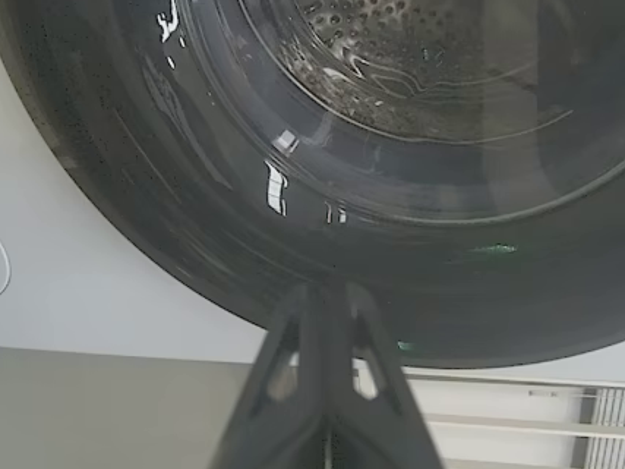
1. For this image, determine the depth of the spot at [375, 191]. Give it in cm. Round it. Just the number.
43
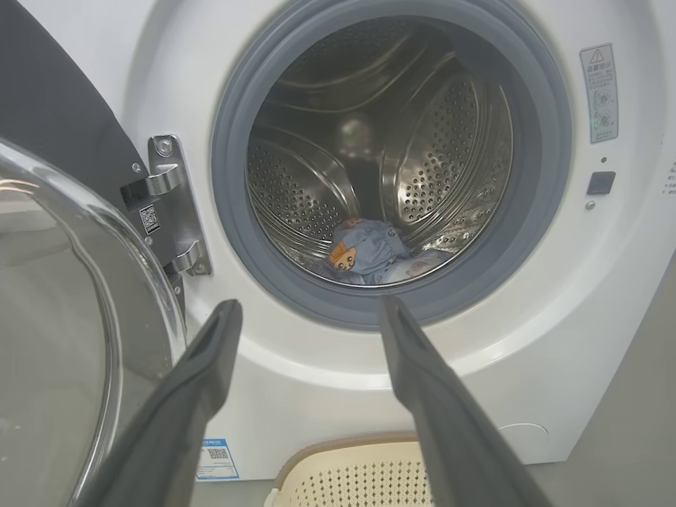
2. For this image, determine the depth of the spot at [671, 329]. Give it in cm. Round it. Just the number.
78
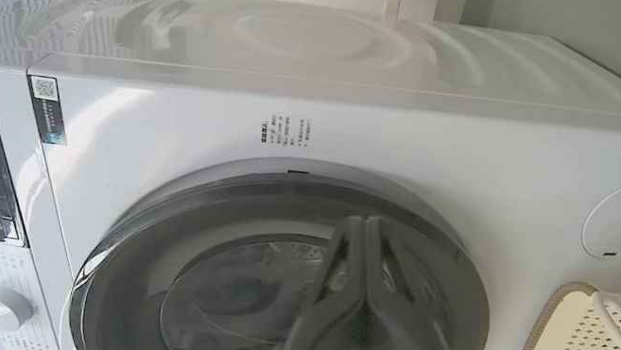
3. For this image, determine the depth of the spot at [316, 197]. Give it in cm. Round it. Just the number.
40
